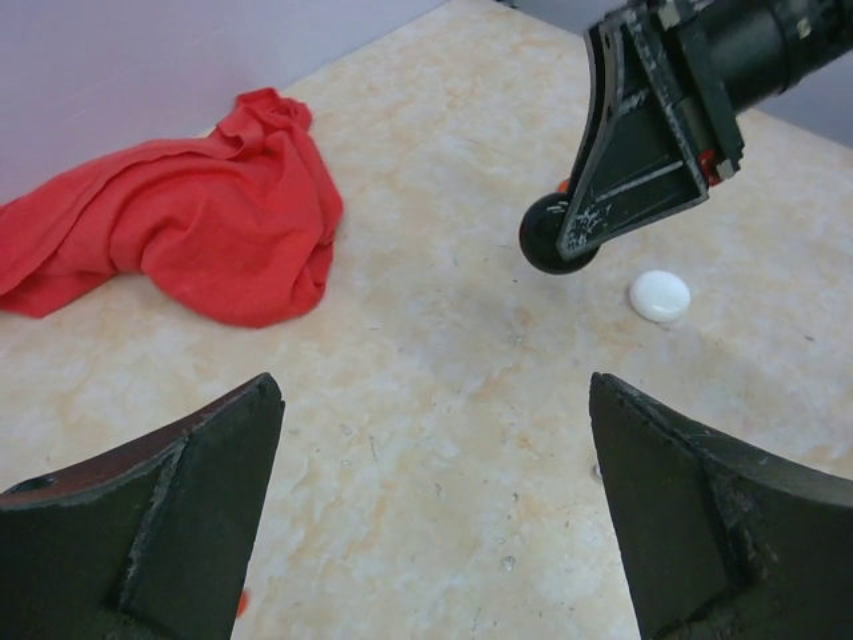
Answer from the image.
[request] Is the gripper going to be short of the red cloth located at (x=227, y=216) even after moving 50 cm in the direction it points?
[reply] no
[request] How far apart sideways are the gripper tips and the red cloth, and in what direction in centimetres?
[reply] 16.8 left
